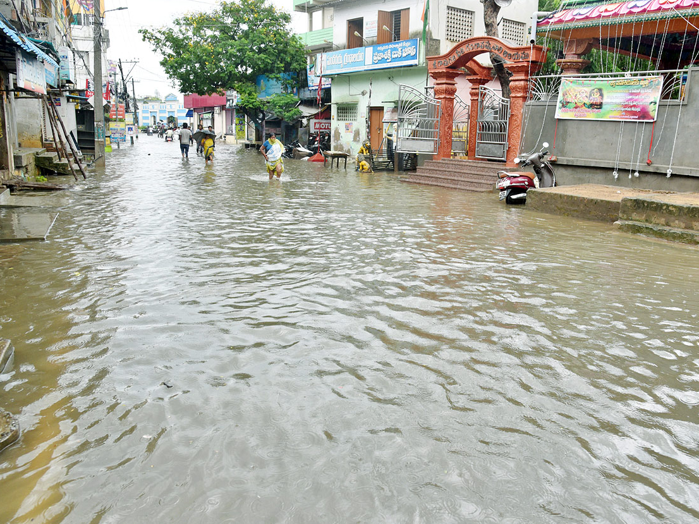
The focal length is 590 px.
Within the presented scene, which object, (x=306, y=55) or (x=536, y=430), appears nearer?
(x=536, y=430)

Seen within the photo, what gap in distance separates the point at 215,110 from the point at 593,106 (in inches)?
2237

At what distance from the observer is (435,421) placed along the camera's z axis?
11.5ft

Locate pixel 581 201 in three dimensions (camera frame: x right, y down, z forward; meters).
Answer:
(4.54, -1.18, 11.64)

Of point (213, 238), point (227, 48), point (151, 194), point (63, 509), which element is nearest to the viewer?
point (63, 509)

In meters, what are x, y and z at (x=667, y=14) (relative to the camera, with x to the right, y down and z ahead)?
(8.14, -6.33, 15.26)

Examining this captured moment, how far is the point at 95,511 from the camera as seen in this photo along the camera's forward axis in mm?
2629

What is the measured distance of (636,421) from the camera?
3542 mm

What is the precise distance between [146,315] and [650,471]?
4.04 meters

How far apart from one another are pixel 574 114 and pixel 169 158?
20050 mm

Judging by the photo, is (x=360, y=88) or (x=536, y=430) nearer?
(x=536, y=430)

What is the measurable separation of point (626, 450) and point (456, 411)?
37.2 inches

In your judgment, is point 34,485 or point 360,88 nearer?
point 34,485

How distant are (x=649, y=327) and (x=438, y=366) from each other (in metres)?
2.16

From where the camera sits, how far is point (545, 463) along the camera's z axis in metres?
3.09

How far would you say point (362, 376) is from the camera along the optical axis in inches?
161

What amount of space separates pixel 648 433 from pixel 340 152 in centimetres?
2898

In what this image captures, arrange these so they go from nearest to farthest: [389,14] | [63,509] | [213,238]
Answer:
[63,509]
[213,238]
[389,14]

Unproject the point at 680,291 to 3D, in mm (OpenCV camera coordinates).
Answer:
(3561, 313, 6405)

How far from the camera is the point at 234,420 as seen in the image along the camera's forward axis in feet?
11.3

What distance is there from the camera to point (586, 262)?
25.3ft

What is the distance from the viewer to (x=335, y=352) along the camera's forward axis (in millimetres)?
4483

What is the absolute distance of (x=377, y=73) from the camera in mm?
28656
